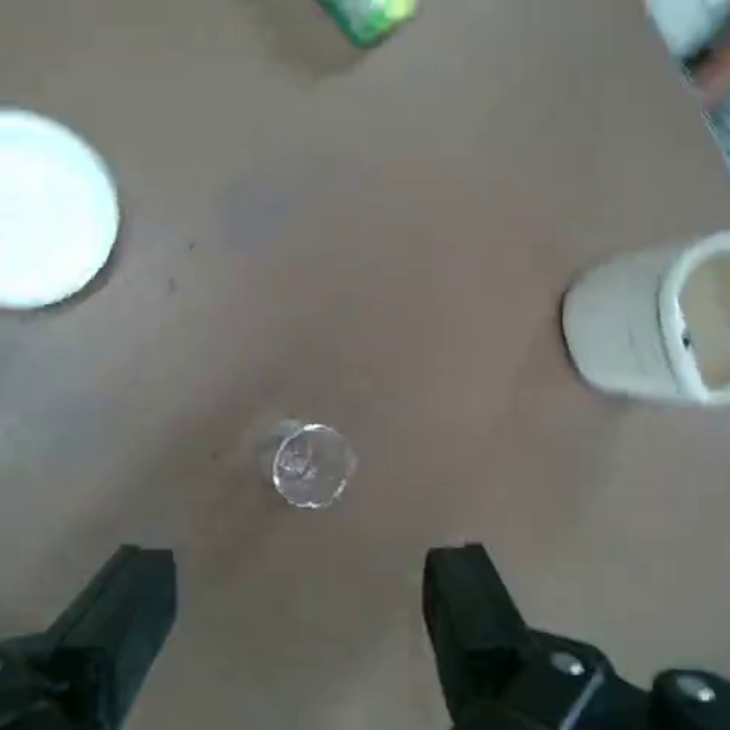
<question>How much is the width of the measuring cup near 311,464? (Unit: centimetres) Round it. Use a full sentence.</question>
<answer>The span of the measuring cup near 311,464 from edge to edge is 8cm.</answer>
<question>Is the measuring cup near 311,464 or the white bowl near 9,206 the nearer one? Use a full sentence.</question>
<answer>Comparing the measuring cup near 311,464 and the white bowl near 9,206, the smaller distance from the camera belongs to the white bowl.</answer>
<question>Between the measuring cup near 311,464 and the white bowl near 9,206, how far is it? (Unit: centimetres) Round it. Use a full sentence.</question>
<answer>Going straight from the white bowl near 9,206 to the measuring cup near 311,464 covers 29cm.</answer>
